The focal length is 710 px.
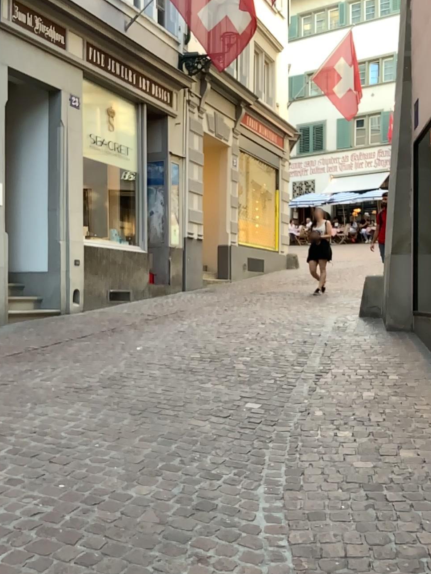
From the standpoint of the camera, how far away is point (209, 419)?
438cm

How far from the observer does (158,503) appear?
10.1 feet

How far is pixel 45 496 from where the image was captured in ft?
10.1

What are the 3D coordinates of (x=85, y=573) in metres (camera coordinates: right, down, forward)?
(-0.45, 0.99, 2.45)

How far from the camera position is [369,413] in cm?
450

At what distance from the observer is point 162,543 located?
2.71 meters

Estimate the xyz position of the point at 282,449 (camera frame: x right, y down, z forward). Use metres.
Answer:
(0.36, 0.89, 3.85)

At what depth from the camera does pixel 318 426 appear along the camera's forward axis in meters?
4.26

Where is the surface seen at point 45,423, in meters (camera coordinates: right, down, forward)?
(-0.98, 0.79, 4.15)

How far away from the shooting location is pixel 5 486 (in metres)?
3.18

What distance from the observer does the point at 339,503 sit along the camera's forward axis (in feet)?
10.2

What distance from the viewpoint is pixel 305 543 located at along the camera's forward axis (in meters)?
2.74
